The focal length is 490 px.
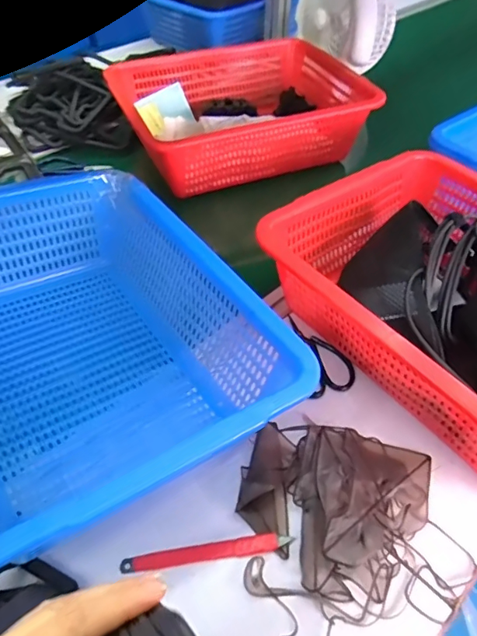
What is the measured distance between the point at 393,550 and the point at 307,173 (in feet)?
2.061

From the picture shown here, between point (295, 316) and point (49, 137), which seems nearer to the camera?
point (295, 316)

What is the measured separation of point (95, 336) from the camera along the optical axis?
565 mm

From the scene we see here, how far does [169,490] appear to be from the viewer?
44.4cm

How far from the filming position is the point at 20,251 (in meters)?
0.588

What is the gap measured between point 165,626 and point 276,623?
0.646ft

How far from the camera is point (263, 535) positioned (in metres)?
0.418

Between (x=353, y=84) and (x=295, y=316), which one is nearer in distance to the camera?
(x=295, y=316)

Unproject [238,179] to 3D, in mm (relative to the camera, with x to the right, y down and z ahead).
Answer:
(-1, -221, 779)

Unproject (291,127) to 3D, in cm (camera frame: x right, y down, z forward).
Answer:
(8.1, -28.8, 74.2)

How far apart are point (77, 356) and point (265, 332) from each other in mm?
226

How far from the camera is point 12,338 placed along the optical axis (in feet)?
1.783

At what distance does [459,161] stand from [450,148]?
0.102 ft

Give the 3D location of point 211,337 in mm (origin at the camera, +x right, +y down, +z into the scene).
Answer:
(-28, 20, 511)

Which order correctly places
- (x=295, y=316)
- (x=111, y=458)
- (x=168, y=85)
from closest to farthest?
(x=111, y=458), (x=295, y=316), (x=168, y=85)

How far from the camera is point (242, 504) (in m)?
0.429

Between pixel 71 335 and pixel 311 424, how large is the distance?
0.289 m

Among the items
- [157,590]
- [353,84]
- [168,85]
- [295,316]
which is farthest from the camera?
[168,85]

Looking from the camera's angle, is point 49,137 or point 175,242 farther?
point 49,137

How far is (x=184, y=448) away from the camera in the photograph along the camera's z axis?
18.27 inches

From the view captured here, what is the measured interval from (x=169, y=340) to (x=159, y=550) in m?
0.222

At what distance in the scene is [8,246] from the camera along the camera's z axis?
0.579 meters

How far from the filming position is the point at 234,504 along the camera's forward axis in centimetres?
43.7
